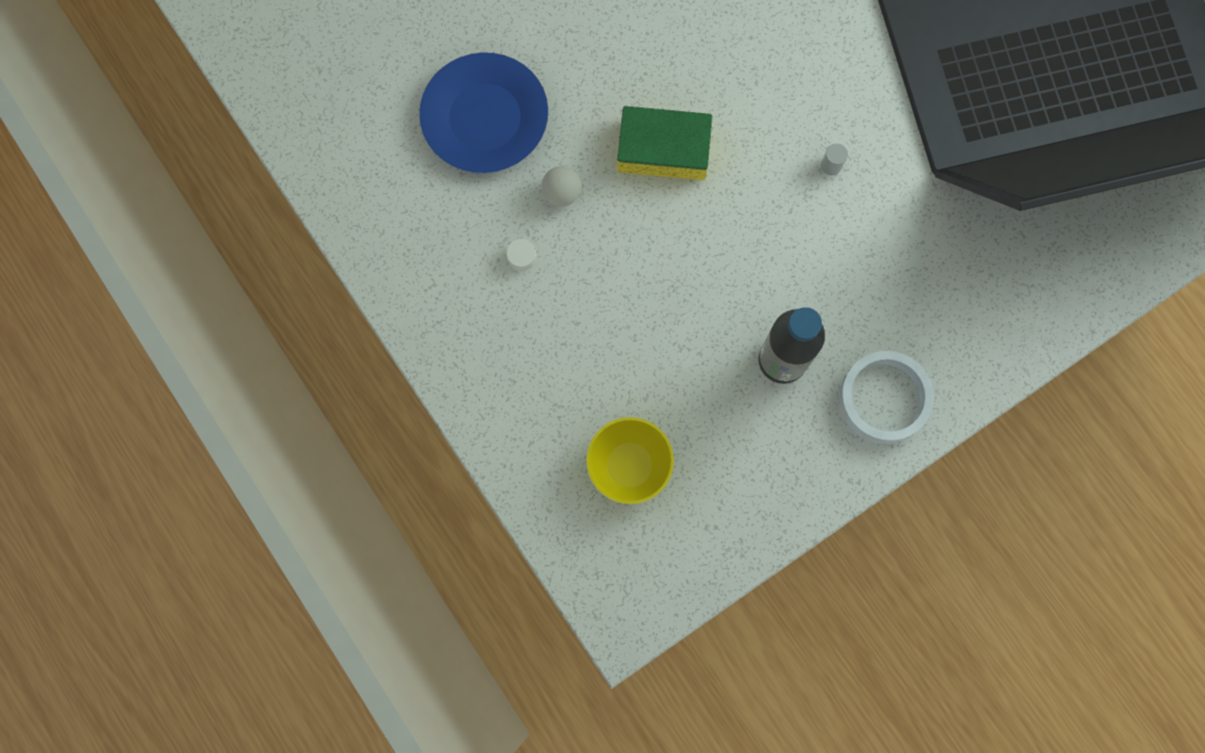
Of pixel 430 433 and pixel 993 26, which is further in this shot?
pixel 430 433

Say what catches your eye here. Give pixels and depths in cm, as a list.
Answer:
- cap (522, 255): 133.0 cm
- plate (483, 112): 137.8 cm

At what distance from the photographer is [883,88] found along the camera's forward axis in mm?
1386

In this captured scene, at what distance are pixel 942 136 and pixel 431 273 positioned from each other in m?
0.57

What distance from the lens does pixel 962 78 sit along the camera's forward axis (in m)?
1.38

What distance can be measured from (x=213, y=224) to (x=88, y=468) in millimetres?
475

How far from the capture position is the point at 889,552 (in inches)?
82.86

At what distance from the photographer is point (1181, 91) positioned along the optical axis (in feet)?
4.50

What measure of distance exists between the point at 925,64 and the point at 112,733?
162.9 centimetres

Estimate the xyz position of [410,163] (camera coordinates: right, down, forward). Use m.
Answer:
(-0.210, -0.233, 1.371)

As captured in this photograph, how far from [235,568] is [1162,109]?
5.110 ft

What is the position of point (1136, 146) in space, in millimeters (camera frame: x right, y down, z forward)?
(537, -232, 1260)

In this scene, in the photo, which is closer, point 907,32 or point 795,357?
point 795,357

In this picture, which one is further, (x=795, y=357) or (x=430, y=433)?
(x=430, y=433)

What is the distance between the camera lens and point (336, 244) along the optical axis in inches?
53.22

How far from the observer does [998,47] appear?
1381 millimetres

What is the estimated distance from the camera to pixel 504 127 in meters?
1.37

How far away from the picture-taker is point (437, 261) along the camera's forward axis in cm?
134.7
